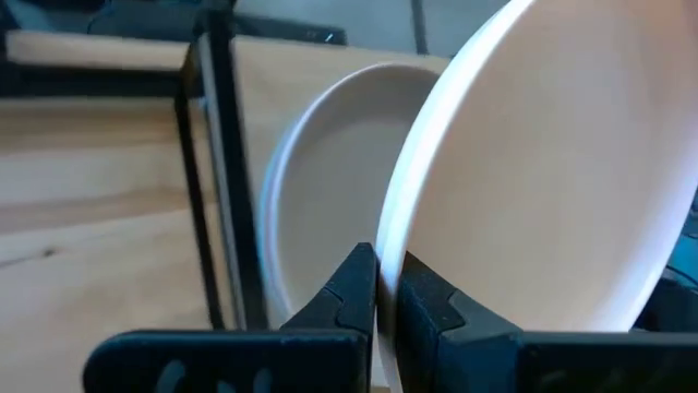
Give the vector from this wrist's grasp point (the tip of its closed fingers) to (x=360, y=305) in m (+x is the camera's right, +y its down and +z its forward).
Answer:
(-0.008, 0.001, -0.042)

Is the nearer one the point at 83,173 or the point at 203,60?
the point at 203,60

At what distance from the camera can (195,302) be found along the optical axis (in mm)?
308

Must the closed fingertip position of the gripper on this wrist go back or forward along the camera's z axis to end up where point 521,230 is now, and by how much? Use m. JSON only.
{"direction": "forward", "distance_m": 0.029}

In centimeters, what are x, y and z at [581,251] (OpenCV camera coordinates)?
(10.5, 2.4, 16.0)

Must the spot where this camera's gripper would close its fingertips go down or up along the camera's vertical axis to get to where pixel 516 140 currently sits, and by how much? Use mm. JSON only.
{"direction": "up", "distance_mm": 40}

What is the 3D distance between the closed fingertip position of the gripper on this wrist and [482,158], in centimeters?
4.8

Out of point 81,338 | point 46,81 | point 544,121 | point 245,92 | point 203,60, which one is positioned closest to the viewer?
point 544,121

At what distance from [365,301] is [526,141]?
0.091m

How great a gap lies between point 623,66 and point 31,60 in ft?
1.116

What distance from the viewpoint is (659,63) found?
0.136 meters

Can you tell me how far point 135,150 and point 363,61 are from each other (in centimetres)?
19.8

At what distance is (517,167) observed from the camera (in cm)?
12.7

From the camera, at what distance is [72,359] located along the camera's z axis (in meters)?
0.262

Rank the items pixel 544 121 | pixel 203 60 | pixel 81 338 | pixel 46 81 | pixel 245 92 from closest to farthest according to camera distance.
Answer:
pixel 544 121 → pixel 203 60 → pixel 245 92 → pixel 46 81 → pixel 81 338

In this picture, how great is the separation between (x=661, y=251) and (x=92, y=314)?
371 mm

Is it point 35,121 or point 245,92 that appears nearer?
point 245,92

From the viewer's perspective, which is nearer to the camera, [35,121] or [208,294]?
[35,121]

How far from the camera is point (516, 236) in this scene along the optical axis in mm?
138

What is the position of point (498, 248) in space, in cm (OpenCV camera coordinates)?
(5.7, 1.9, 13.5)

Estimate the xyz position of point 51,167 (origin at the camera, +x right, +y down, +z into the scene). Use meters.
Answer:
(-0.220, -0.024, 0.257)

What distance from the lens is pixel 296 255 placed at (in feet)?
0.648

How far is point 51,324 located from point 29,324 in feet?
0.039

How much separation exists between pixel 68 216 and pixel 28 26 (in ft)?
0.450

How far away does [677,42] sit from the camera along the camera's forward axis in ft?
0.439

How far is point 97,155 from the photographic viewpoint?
0.272m

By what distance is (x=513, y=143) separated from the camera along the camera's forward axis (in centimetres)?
12.2
